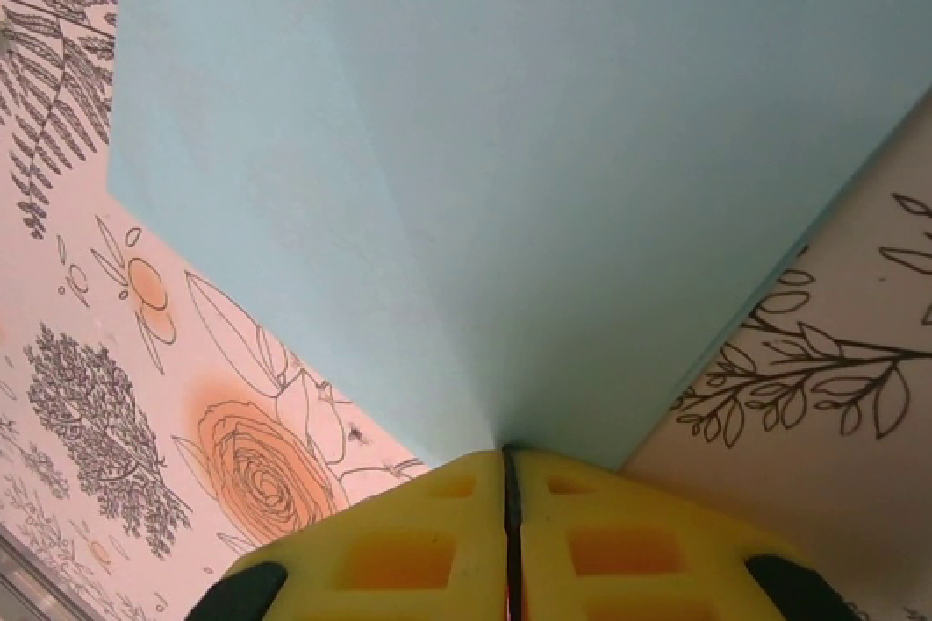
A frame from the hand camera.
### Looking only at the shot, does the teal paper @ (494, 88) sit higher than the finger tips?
yes

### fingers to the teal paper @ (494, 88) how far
54 millimetres

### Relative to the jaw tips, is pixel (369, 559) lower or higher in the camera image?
lower

